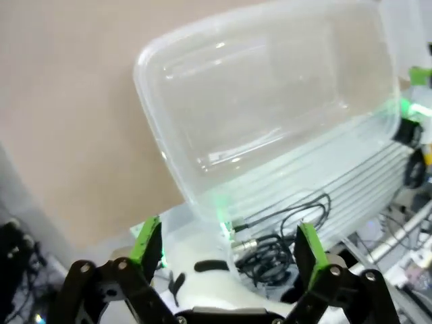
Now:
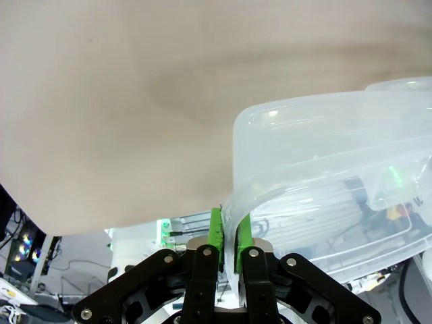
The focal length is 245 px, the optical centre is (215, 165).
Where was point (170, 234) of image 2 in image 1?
[235, 230]
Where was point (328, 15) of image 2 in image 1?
out of view
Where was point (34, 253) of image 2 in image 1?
out of view
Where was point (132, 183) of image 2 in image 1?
[208, 117]
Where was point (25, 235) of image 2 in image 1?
[38, 313]
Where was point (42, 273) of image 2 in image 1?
out of view
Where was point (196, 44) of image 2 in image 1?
out of view
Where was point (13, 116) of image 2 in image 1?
[57, 47]
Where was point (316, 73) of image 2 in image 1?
out of view
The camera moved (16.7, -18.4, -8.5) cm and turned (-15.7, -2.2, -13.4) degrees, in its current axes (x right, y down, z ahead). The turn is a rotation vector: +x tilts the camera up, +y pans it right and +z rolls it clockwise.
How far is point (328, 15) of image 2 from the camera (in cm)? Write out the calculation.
Same point in image 1: out of view, so can't triangulate
Depth by eye ≈ 24.4 cm
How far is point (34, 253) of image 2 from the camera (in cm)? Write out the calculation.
Same point in image 1: out of view, so can't triangulate
Depth by eye ≈ 144.3 cm
